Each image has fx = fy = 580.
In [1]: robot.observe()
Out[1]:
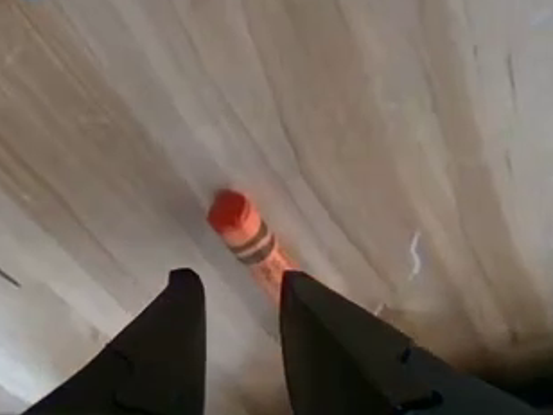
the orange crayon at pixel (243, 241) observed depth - 111 millimetres
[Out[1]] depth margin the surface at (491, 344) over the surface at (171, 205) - 51 millimetres
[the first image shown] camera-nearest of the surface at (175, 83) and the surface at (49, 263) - the surface at (175, 83)
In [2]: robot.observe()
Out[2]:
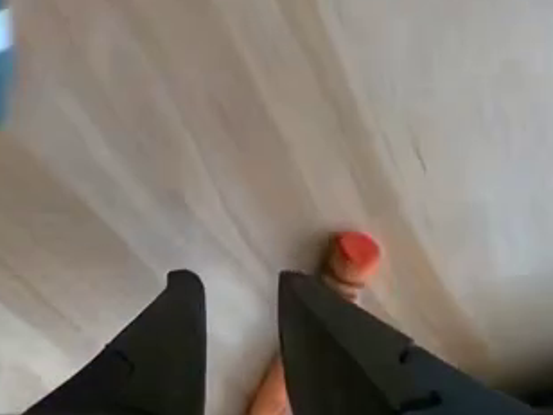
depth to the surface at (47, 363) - 136 millimetres
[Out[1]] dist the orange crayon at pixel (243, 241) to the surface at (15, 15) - 56 millimetres
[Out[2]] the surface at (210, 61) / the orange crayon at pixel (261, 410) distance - 107 millimetres
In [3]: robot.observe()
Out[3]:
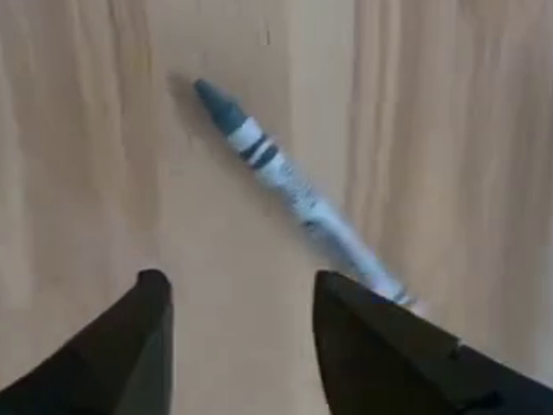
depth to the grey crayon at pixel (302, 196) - 162 millimetres
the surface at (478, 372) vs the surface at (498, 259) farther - the surface at (498, 259)
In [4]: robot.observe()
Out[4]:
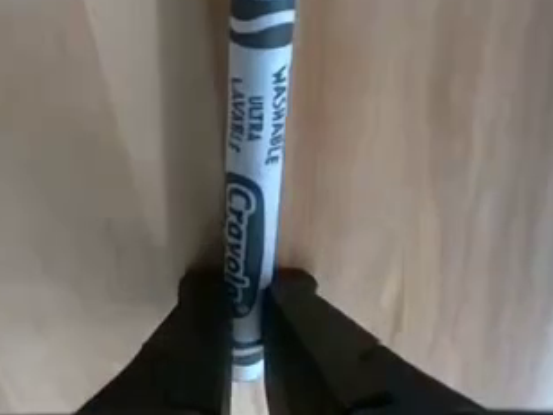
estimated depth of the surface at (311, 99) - 78 millimetres
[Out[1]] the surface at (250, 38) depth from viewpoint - 86 millimetres
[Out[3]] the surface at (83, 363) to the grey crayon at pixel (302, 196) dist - 103 millimetres
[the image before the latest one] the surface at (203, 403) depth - 177 millimetres
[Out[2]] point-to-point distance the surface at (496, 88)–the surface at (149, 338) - 72 millimetres
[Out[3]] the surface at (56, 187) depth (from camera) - 146 millimetres
